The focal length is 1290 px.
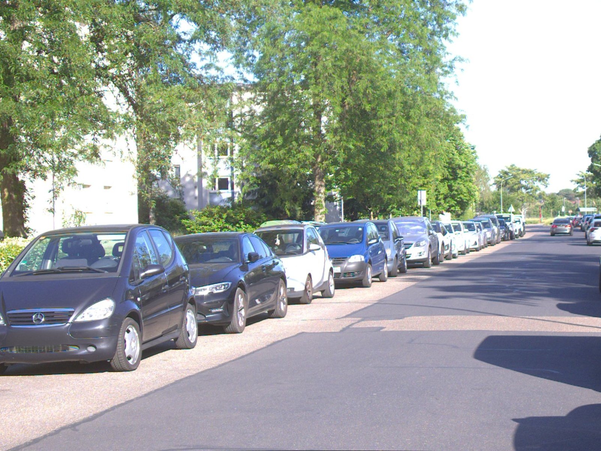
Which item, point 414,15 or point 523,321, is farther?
point 414,15

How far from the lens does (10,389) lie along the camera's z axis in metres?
12.6

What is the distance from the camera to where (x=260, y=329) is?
18.9 meters

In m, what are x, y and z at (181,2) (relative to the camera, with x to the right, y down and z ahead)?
(-2.57, -4.79, 27.77)

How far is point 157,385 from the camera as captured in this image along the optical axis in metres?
12.4

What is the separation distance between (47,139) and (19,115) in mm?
4771

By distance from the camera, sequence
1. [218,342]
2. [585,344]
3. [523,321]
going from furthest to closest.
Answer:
[523,321] → [218,342] → [585,344]

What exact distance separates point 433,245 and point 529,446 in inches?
1232

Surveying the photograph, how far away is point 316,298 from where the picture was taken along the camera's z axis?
24.7 metres

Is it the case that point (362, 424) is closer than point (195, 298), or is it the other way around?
point (362, 424)

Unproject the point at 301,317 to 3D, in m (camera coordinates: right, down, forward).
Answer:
(0.02, 1.48, 20.94)

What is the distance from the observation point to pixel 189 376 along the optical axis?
1303 centimetres

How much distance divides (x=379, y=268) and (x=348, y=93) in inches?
1493

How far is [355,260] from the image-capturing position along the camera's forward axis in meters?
29.7

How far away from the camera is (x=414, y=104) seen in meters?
63.3

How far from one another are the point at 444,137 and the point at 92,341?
186 feet

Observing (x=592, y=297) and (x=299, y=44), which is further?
(x=299, y=44)

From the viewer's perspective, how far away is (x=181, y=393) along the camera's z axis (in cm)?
1157

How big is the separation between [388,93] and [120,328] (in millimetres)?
53348

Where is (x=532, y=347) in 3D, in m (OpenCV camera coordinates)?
(2.73, 1.43, 15.15)

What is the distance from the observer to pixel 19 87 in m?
27.4

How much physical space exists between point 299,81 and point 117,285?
5347 cm

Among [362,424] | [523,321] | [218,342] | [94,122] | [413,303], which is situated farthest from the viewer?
[94,122]
